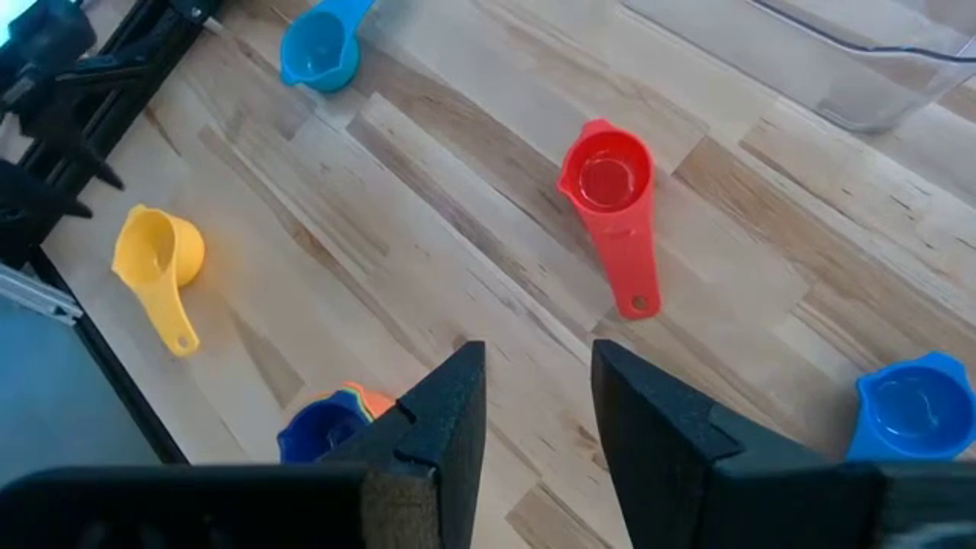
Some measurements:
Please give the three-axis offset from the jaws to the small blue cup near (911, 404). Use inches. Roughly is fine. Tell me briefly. Shift 9 in to the right, 4 in down and 6 in forward.
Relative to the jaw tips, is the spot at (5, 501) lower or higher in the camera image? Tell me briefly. In the camera image, the spot at (5, 501) appears lower than the jaw tips.
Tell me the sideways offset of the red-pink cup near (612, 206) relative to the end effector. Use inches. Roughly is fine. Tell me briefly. Estimate: 3 in to the right.
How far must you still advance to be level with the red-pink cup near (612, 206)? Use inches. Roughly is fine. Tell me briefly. Roughly 10 in.
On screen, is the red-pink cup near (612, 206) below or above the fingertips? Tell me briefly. In the picture, the red-pink cup near (612, 206) is above the fingertips.
